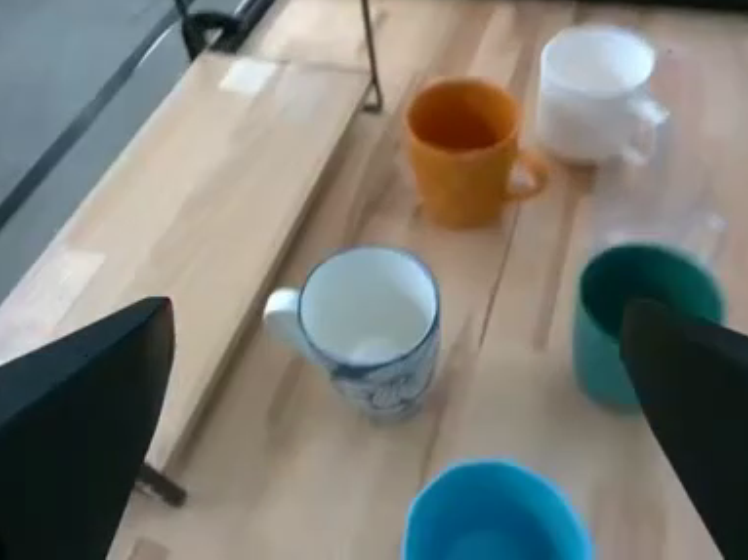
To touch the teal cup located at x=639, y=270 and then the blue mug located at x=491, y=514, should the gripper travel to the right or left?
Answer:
left
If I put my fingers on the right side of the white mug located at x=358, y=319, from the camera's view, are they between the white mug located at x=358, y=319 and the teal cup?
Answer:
yes
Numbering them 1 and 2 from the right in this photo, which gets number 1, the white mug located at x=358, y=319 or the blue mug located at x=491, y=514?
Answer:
the blue mug
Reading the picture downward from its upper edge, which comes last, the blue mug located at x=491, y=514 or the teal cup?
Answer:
the blue mug
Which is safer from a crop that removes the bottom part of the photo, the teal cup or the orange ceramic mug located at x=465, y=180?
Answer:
the orange ceramic mug
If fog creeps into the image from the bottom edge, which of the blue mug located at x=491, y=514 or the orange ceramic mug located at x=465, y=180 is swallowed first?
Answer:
the blue mug
